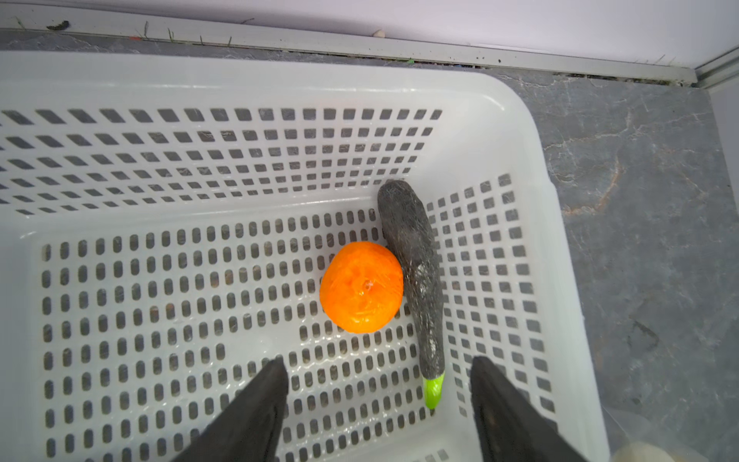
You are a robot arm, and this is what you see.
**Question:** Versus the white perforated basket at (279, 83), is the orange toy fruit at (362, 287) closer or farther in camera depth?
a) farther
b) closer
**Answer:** a)

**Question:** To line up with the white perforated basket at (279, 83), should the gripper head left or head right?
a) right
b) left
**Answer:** b)

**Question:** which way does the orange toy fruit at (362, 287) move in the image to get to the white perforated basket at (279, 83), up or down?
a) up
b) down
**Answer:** a)

